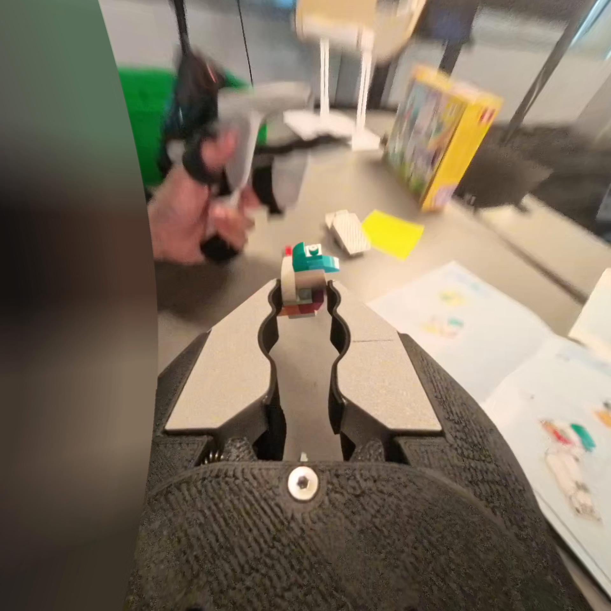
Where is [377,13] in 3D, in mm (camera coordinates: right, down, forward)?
(119, -480, 422)

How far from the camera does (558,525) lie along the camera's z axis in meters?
0.16

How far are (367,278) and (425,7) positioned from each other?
1689mm

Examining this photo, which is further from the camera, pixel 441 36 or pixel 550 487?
pixel 441 36

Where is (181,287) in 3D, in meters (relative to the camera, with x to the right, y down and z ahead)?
(-0.125, -0.018, 0.258)

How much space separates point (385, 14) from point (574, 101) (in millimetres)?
5140

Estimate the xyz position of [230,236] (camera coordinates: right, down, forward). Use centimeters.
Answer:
(-6.8, -6.2, 23.2)

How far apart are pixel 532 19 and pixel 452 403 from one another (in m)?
2.29

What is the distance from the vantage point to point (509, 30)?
264.2 cm

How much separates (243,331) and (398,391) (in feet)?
0.19

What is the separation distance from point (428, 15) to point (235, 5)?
169.0 cm

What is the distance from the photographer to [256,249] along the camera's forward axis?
1.009 ft

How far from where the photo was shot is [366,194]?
0.43 metres

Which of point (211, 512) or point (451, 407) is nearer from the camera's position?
point (211, 512)

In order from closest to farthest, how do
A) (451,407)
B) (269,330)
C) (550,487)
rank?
1. (451,407)
2. (269,330)
3. (550,487)

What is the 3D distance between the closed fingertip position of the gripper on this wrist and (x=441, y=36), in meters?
1.76

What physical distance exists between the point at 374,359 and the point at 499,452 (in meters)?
0.04

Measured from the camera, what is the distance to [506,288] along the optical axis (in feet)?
1.00

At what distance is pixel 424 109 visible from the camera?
1.295 feet

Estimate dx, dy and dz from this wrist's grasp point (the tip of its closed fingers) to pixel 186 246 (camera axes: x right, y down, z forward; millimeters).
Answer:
(-112, -42, 89)

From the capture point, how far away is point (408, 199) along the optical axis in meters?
0.43

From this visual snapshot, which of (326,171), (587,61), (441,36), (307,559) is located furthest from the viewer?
(587,61)

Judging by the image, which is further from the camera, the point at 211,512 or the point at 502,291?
the point at 502,291

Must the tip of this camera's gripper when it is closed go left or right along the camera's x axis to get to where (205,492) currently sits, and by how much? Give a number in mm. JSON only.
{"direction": "left", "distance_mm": 19}

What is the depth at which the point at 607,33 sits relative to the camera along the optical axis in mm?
2929

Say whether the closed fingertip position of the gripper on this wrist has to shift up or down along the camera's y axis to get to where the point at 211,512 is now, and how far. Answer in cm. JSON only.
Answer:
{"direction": "down", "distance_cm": 5.1}

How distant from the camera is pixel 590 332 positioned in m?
0.27
